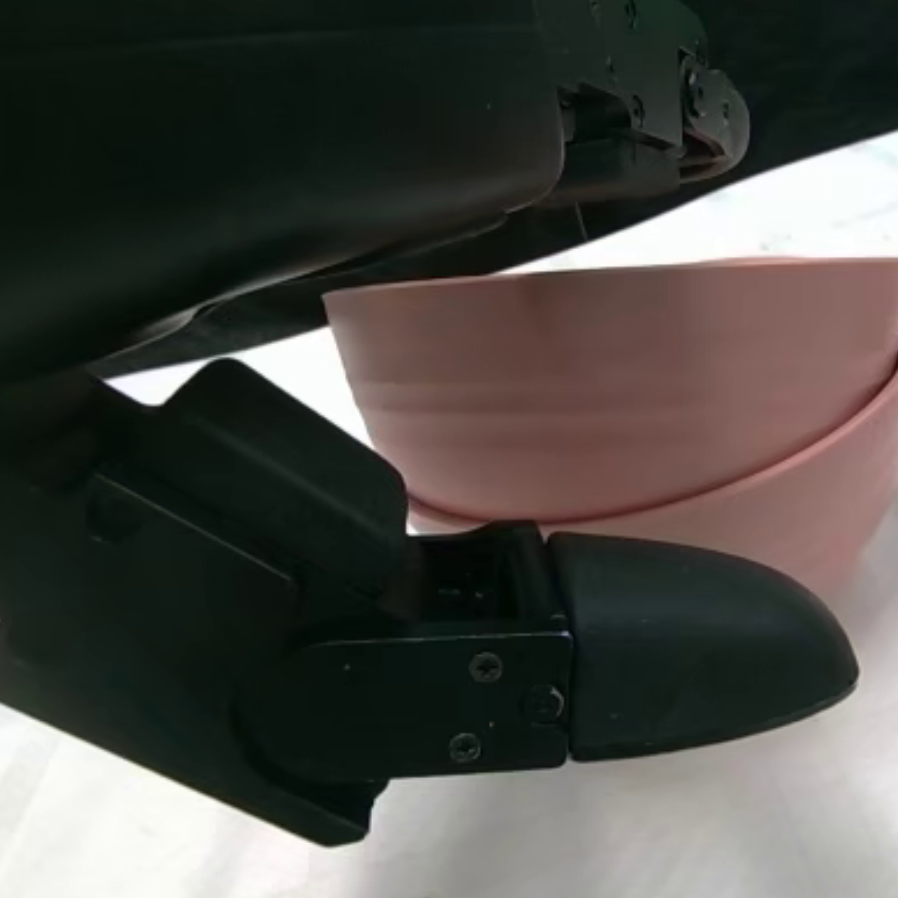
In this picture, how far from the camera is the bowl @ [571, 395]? Approximately 134 mm.
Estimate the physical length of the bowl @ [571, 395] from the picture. Approximately 91 mm.
